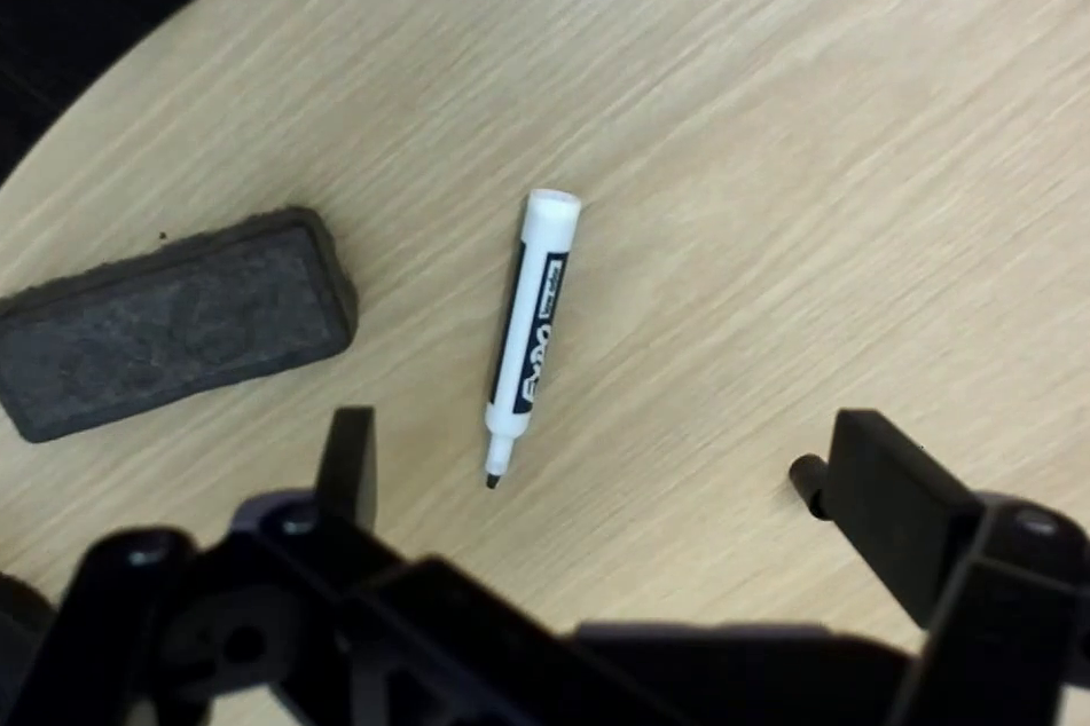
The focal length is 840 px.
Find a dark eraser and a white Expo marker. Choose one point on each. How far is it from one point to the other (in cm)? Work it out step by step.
Dark eraser: pixel (165, 324), depth ≈ 28.2 cm
White Expo marker: pixel (528, 331), depth ≈ 29.9 cm
Offset across the image ≈ 12.4 cm
Depth offset = 29.9 − 28.2 = 1.7 cm
Total distance = √(offset across the image² + depth offset²) = √(12.4² + 1.7²) = 12.5 cm
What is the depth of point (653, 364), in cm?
32.5
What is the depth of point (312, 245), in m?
0.273
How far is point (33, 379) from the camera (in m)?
0.288
